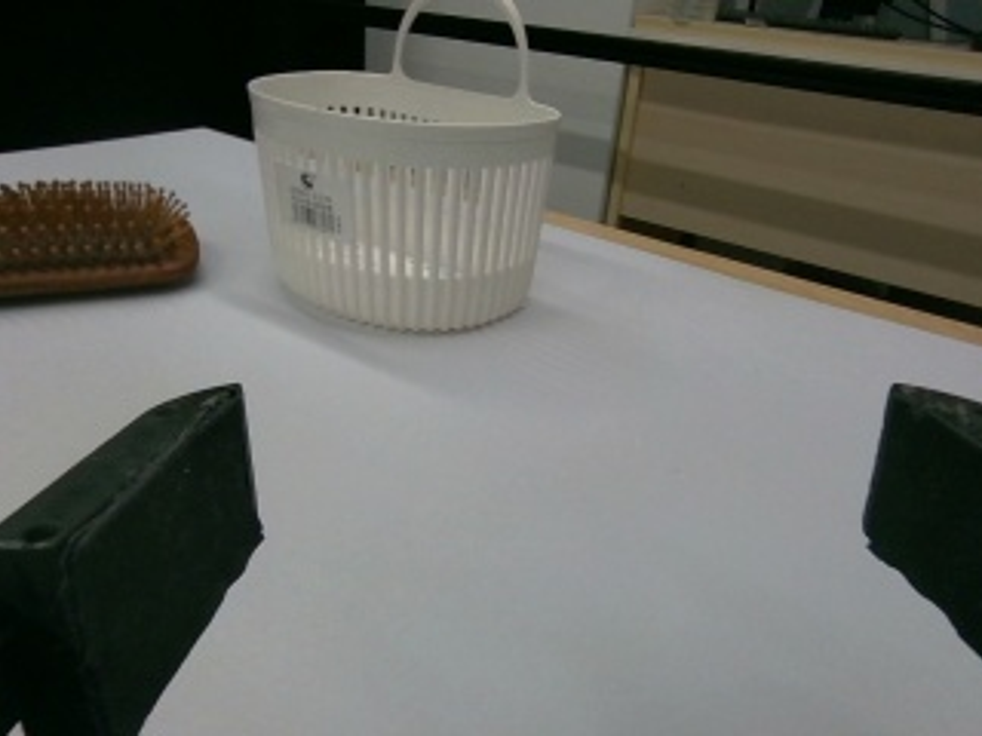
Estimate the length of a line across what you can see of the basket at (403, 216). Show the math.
Actual size ≈ 14.4 cm
Opposite edges: (262, 189), (554, 150)
Size in the image = sqrt((554 - 262)^2 + (189 - 150)^2) = 295 px
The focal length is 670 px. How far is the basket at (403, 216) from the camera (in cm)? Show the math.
Depth = focal length * actual size / size in the image = 670 * 14.4 / 295 = 32.7 cm
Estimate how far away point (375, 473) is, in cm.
23.7
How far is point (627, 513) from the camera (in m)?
0.23
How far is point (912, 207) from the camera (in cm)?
124.3
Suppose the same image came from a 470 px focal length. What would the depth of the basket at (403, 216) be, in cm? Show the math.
Depth = focal length * actual size / size in the image = 470 * 14.4 / 295 = 22.9 cm
